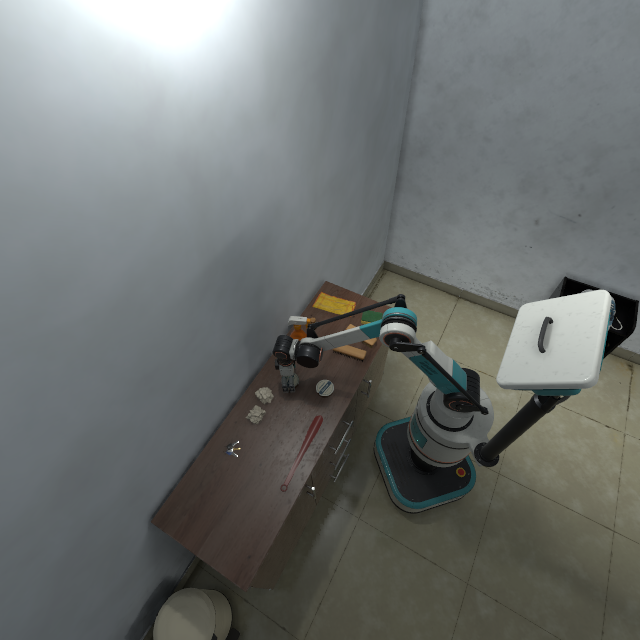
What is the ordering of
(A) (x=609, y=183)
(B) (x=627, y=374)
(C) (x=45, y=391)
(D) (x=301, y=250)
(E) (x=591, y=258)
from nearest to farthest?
1. (C) (x=45, y=391)
2. (D) (x=301, y=250)
3. (A) (x=609, y=183)
4. (E) (x=591, y=258)
5. (B) (x=627, y=374)

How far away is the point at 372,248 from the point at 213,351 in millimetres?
1630

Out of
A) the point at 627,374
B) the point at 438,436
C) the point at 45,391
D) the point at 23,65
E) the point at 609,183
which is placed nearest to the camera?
the point at 23,65

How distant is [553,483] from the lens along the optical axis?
218.2 centimetres

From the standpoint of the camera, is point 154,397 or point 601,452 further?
point 601,452

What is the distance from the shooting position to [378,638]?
1.81 m

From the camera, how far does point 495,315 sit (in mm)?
2869

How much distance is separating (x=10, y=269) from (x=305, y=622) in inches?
78.75

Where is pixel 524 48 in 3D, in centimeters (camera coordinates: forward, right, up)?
(169.8, 90.0, 119.5)

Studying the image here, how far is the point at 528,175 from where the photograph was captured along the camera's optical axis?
81.81 inches

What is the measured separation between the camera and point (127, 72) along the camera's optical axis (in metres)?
0.69

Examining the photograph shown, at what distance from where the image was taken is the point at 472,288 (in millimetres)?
2856

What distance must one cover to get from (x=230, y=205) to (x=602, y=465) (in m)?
2.49

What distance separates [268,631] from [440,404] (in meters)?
1.41

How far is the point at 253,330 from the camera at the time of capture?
1.54m

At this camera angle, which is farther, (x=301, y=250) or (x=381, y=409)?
(x=381, y=409)

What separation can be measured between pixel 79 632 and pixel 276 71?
1.85m

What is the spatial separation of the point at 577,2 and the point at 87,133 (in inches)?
74.33

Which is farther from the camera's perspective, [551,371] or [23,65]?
[551,371]

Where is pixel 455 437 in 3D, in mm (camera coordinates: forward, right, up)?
(1480, 520, -451)

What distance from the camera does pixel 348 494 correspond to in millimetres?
2176

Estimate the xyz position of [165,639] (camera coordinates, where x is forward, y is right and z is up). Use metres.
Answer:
(1.529, -0.612, -1.266)

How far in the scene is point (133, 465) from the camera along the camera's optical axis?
117.7 centimetres
